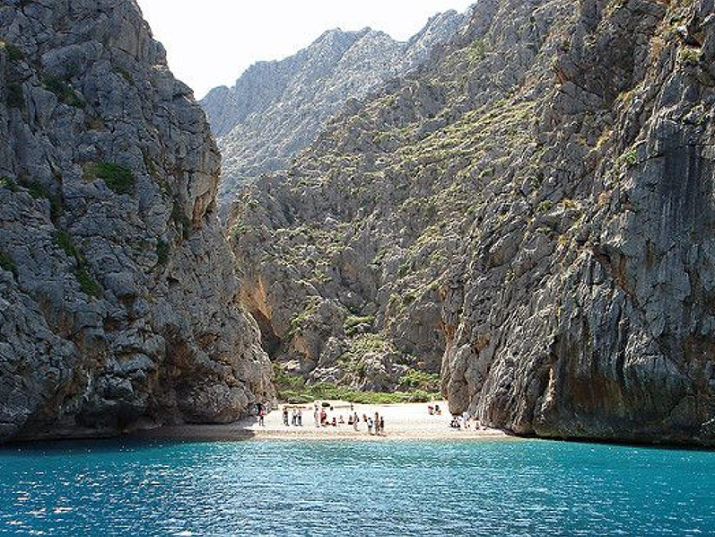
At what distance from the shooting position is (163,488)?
38.3 m

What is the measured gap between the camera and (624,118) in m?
63.5

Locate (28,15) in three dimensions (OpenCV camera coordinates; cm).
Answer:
(-3158, -2422, 7098)

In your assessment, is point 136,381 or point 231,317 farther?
point 231,317

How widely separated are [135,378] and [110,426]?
19.8 ft

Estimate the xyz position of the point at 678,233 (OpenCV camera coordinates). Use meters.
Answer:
(23.78, -2.56, 54.83)

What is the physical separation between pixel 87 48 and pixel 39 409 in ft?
122

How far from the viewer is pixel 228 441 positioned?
2475 inches

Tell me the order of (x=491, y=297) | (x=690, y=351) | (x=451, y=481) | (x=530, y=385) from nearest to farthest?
(x=451, y=481), (x=690, y=351), (x=530, y=385), (x=491, y=297)

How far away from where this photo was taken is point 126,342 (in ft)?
197

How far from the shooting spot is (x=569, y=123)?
72.1 m

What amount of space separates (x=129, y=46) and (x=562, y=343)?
2073 inches

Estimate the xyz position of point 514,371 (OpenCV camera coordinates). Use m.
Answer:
(13.92, 9.11, 65.63)

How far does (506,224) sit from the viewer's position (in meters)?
75.4

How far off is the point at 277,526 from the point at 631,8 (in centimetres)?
5819

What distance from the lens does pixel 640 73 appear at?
6570 cm

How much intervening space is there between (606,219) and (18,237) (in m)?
46.3

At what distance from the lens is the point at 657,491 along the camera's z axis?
3717 centimetres

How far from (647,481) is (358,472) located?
16.7 meters

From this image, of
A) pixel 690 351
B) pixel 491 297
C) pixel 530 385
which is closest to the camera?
pixel 690 351

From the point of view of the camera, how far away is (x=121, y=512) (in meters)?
32.2

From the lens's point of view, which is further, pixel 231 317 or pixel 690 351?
pixel 231 317
